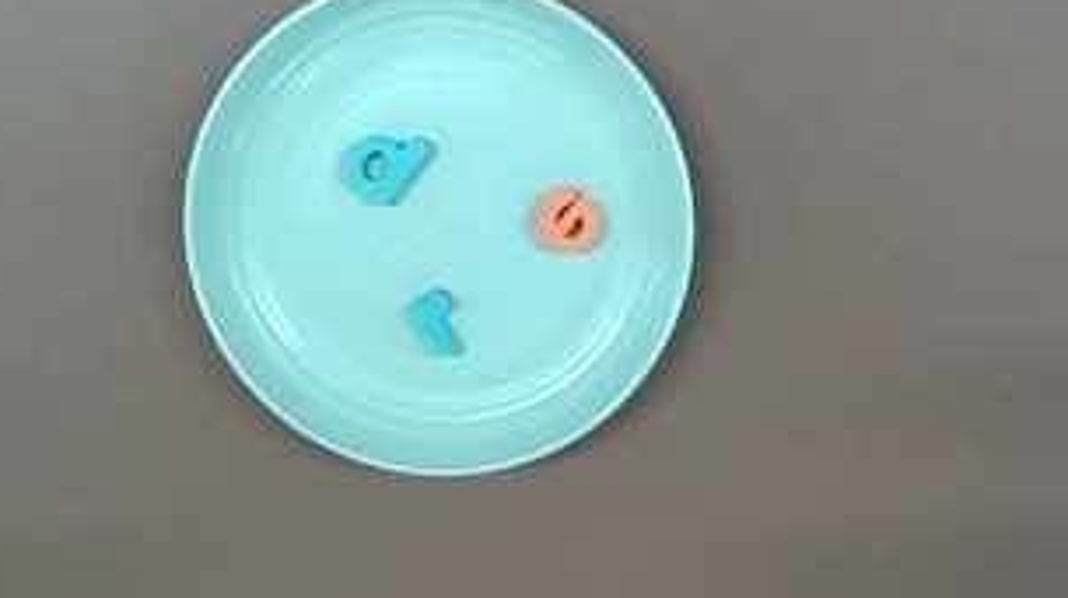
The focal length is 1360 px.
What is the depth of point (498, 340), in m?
0.556
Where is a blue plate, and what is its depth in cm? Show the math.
Position in the image: (390, 299)
Opposite edges: (183, 223), (691, 223)
Span in the image = 691 - 183 = 508 px
Physical span: about 19.8 cm
Depth = focal length * physical span / span in the image = 1360 * 19.8 / 508 = 53.0 cm
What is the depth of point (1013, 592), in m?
0.584
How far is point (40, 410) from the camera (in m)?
0.567
